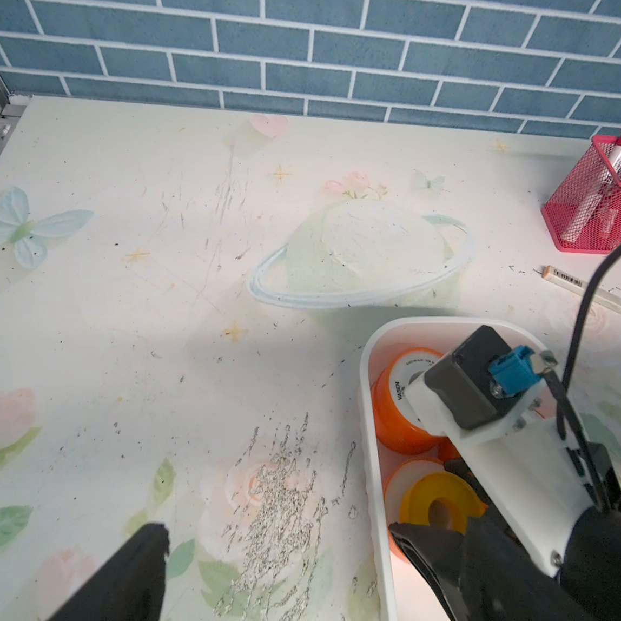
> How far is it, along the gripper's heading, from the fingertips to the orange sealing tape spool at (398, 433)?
15.7 cm
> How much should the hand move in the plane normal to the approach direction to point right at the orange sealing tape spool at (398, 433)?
6.8 cm to the right and 11.9 cm down
